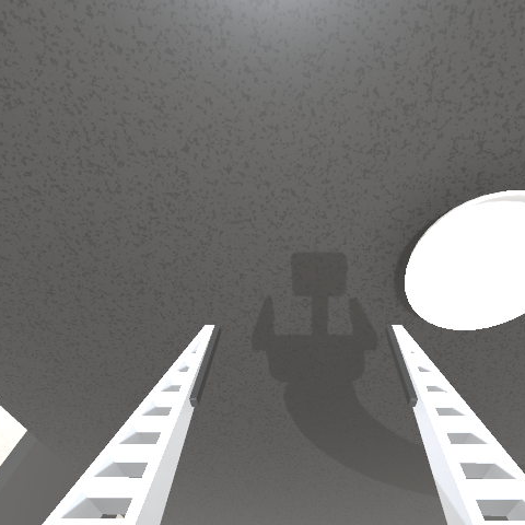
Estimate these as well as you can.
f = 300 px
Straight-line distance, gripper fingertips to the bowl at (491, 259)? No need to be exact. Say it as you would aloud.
Twenty-one centimetres

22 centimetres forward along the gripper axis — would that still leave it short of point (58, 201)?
Nope

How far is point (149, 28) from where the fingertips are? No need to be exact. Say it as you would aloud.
Twenty centimetres

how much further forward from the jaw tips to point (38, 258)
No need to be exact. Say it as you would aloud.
Thirteen centimetres

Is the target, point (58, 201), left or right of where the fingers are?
Left

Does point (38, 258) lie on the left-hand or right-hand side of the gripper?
Left

